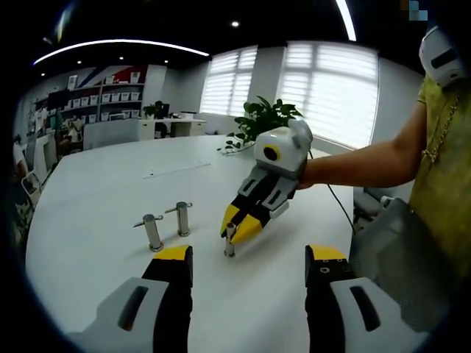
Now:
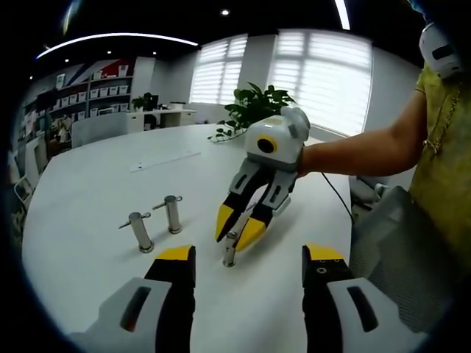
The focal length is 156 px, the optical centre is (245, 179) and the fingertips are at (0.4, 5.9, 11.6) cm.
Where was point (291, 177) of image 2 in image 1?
[292, 184]
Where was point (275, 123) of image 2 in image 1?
[280, 133]
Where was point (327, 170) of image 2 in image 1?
[331, 182]
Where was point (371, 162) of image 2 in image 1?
[374, 174]
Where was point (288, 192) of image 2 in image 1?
[287, 197]
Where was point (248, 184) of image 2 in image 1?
[255, 188]
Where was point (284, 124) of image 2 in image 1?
[288, 135]
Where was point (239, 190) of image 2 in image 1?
[246, 192]
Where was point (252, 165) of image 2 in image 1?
[261, 172]
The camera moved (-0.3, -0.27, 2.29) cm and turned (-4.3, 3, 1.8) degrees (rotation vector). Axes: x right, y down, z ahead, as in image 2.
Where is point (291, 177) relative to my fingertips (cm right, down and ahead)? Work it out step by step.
Match in image 1: (292, 184)
Lens distortion: small
Corrected for the turn = (292, 184) rotated by (4.3, -3, -1.8) degrees = (283, 171)
Shift in x = 283 - 291 = -8 px, too small to triangulate
Depth by eye: about 21.0 cm
Right of the camera = (x - centre x) * depth / focal length = (291 - 245) * 21.0 / 156 = 6.2 cm
Down from the camera = (y - centre y) * depth / focal length = (177 - 179) * 21.0 / 156 = -0.3 cm
Offset = (right, down, depth) - fingertips = (6.2, -0.3, 21.0) - (0.4, 5.9, 11.6) = (5.8, -6.2, 9.4) cm
Between the fingers? no
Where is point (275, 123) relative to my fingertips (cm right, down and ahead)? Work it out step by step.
Match in image 1: (280, 133)
Lens distortion: small
Corrected for the turn = (280, 133) rotated by (4.3, -3, -1.8) degrees = (271, 120)
Shift in x = 271 - 275 = -4 px, too small to triangulate
Depth by eye: about 18.5 cm
Right of the camera: about 3.7 cm
Down from the camera: about -7.1 cm
Offset = (right, down, depth) - fingertips = (3.7, -7.1, 18.5) - (0.4, 5.9, 11.6) = (3.3, -13.0, 6.9) cm
Between the fingers? no
